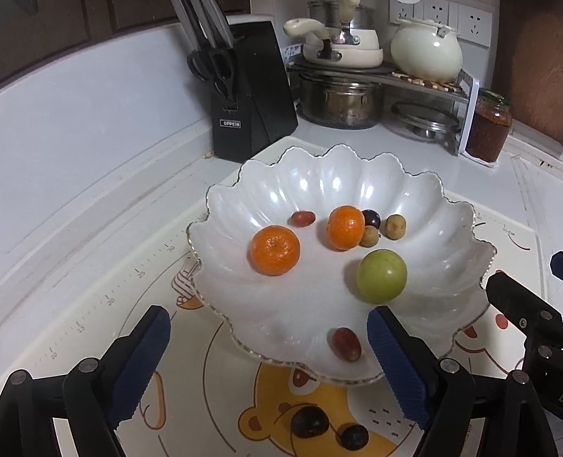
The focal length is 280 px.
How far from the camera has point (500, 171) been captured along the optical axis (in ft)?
1.470

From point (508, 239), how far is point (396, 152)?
0.266 meters

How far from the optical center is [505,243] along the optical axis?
0.303m

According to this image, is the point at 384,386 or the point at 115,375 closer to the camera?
the point at 115,375

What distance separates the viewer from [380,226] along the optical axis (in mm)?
321

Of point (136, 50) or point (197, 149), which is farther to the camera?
point (197, 149)

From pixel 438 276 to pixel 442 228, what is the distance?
57 millimetres

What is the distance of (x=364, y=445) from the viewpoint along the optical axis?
0.154 m

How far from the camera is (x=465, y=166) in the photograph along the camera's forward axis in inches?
18.02

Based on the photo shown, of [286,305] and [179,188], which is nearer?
[286,305]

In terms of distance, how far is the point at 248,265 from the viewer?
0.915 ft

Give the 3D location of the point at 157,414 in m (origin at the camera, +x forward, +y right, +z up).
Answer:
(0.178, -0.101, -0.155)

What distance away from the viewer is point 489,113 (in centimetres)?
40.4

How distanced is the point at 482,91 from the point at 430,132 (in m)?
0.164

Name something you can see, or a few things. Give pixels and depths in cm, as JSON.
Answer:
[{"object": "green round fruit", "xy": [381, 275], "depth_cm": 22.6}, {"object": "black knife block", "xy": [249, 93], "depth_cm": 38.4}, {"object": "white scalloped bowl", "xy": [331, 179], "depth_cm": 34.6}, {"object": "dark grape", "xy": [371, 218], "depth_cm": 30.5}, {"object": "red grape", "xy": [301, 219], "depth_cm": 31.9}]

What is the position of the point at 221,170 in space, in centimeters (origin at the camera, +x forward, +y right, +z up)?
(45.1, -9.8, 9.7)

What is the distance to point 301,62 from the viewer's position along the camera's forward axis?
528 mm

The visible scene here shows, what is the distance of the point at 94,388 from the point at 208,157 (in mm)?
468
